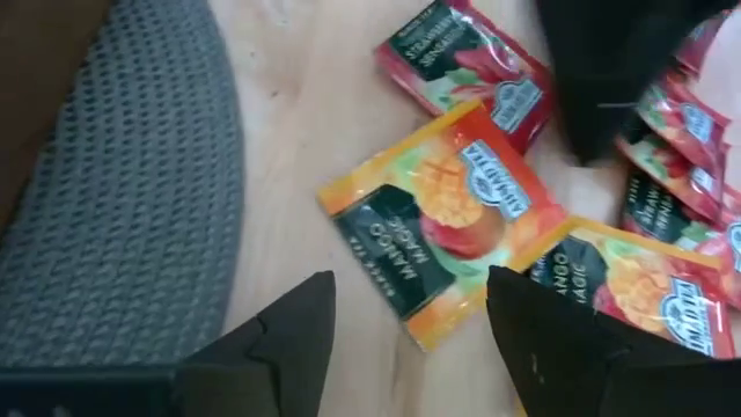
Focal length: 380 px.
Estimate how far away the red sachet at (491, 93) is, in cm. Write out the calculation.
True span ~ 7.3 cm
Edge pixels: (410, 22), (537, 133)
Apparent span = sqrt((537 - 410)**2 + (133 - 22)**2) = 169 px
Distance = focal length * true span / apparent span = 380 * 7.3 / 169 = 16.4 cm
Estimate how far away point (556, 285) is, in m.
0.136
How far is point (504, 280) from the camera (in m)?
0.095
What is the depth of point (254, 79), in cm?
14.2
